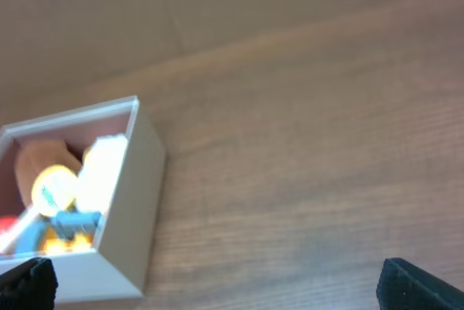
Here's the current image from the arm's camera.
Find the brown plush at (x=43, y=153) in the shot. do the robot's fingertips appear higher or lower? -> In the shot, the robot's fingertips appear lower than the brown plush at (x=43, y=153).
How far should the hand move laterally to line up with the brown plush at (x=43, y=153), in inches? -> That's 7.7 inches left.
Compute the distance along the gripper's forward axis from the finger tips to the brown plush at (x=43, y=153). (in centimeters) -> 28.2 centimeters in the pointing direction.
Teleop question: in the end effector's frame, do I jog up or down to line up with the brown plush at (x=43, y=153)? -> Go down.
